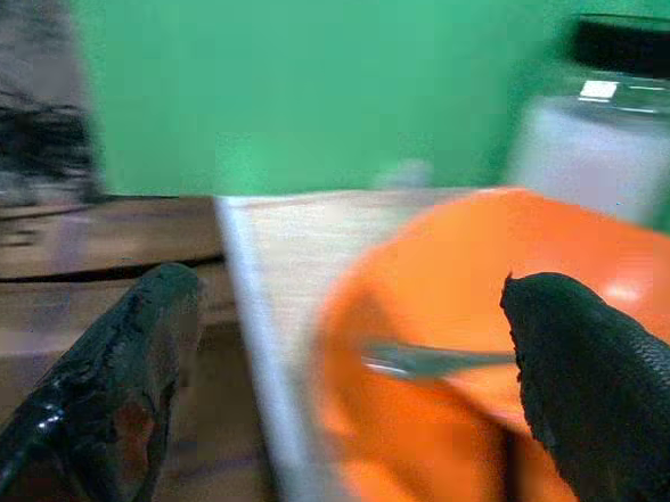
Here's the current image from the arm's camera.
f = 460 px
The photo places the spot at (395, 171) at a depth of 39 centimeters.
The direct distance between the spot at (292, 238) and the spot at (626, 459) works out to 28 centimeters.
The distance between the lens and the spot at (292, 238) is 33 centimeters.
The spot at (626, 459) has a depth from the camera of 6 centimeters.
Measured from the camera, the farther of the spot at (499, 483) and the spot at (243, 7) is the spot at (243, 7).
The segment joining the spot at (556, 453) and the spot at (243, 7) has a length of 32 centimeters.
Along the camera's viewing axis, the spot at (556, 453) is 8 centimeters out.
